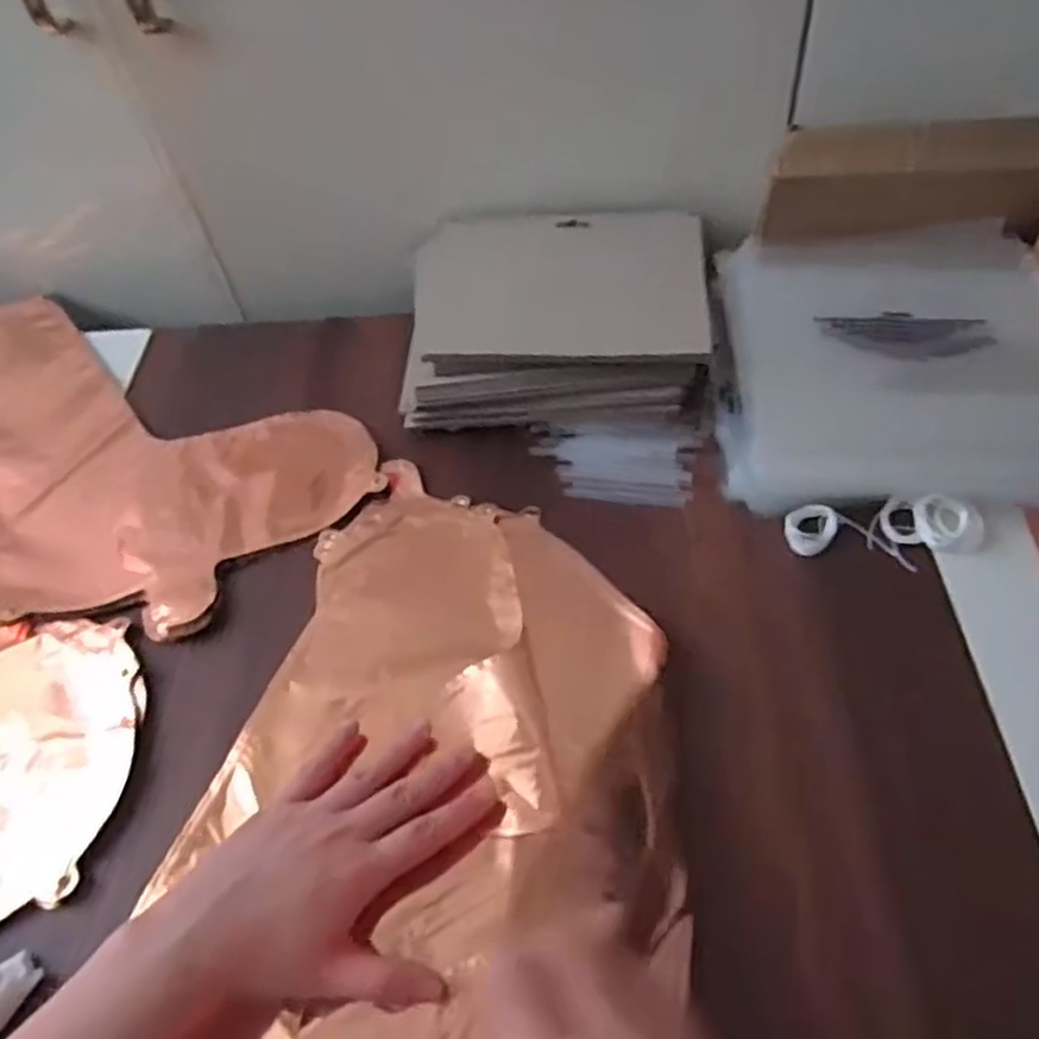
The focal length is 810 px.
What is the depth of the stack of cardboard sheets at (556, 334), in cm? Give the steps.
Edge pixels: (408, 344), (712, 322)
True span ≈ 22.8 cm
Apparent span = sqrt((712 - 408)^2 + (344 - 322)^2) = 305 px
Depth = focal length * true span / apparent span = 810 * 22.8 / 305 = 60.6 cm
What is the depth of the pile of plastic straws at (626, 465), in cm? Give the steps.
Edge pixels: (531, 451), (693, 461)
True span ≈ 11.0 cm
Apparent span = sqrt((693 - 531)^2 + (461 - 451)^2) = 162 px
Depth = focal length * true span / apparent span = 810 * 11.0 / 162 = 55.0 cm
